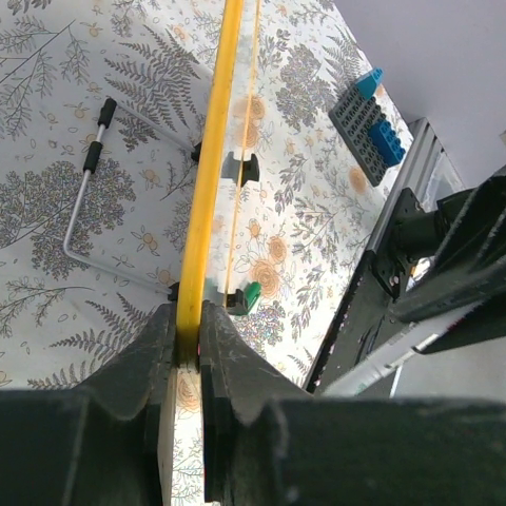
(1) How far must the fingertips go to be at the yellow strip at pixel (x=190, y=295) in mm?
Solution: 29 millimetres
